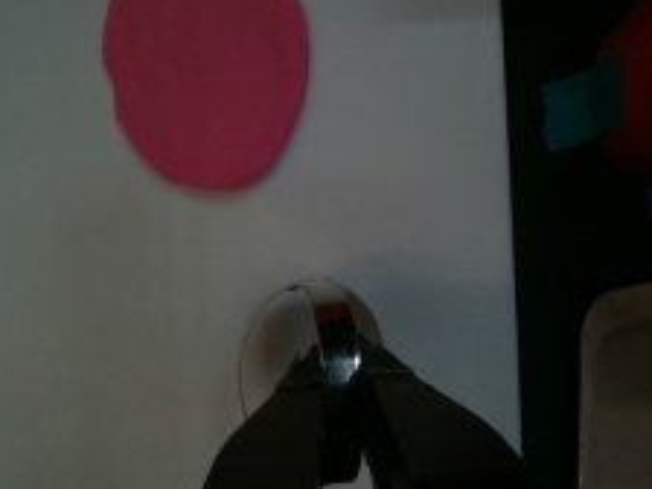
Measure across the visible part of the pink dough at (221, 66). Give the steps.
Actual size ≈ 8.6 cm
Edges: (106, 66), (309, 66)
Apparent size = 309 − 106 = 203 px
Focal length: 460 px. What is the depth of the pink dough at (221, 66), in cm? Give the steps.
Depth = focal length × actual size ÷ apparent size = 460 × 8.6 ÷ 203 = 19.5 cm
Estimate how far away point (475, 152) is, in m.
0.202
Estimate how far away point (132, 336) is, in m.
0.200
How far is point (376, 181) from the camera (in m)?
0.205
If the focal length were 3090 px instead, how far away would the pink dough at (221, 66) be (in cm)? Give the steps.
Depth = focal length × actual size ÷ apparent size = 3090 × 8.6 ÷ 203 = 130.9 cm
